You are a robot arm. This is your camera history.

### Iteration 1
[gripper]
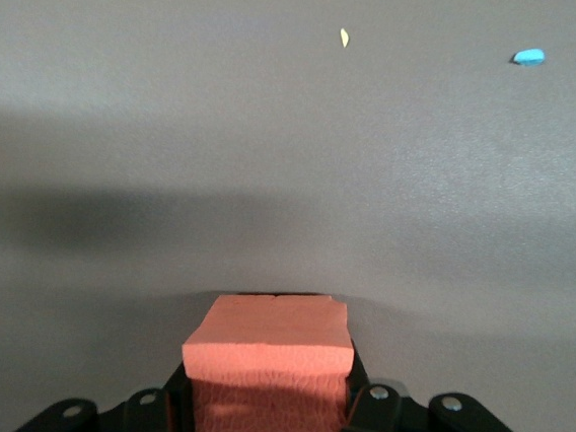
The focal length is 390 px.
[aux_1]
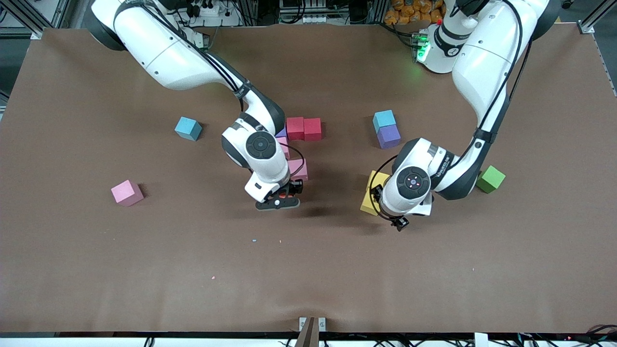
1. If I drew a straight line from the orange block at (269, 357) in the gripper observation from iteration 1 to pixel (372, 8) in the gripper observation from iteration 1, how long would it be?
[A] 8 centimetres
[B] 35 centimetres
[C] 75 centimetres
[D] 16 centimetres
D
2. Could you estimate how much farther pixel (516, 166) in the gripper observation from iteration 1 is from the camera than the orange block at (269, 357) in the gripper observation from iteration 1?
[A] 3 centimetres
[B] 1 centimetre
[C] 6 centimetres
C

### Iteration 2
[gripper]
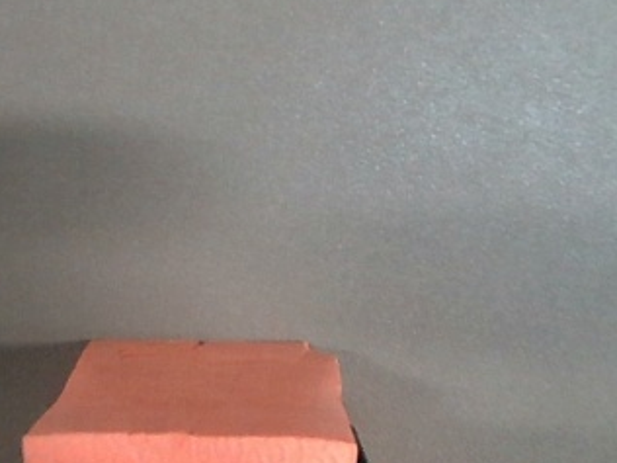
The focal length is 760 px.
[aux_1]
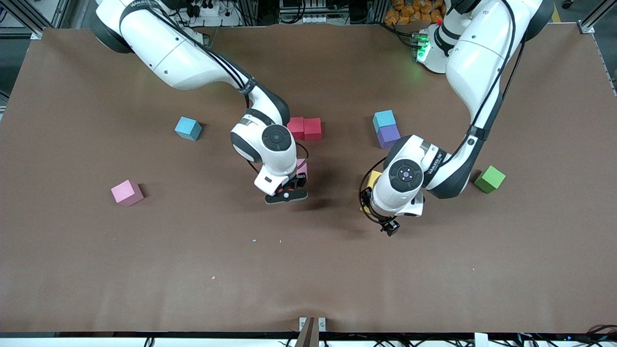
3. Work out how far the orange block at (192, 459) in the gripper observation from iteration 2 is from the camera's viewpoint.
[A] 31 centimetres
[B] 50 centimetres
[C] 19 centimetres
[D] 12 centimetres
D
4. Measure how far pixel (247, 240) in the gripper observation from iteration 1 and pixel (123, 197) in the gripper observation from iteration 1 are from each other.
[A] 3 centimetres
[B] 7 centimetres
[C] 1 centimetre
B
